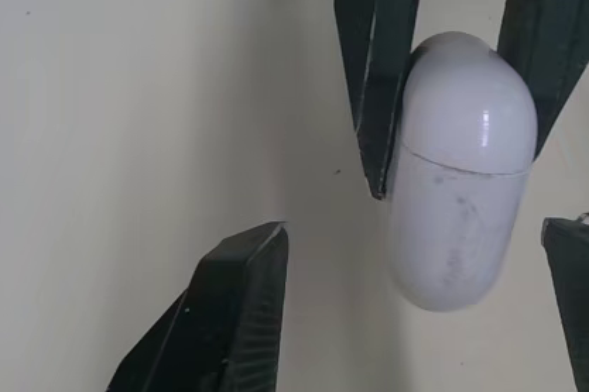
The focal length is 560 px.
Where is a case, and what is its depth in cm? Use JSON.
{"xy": [461, 185], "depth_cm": 8.5}
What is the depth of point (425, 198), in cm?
8.7
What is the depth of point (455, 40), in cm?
10.1
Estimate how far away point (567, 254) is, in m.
0.087
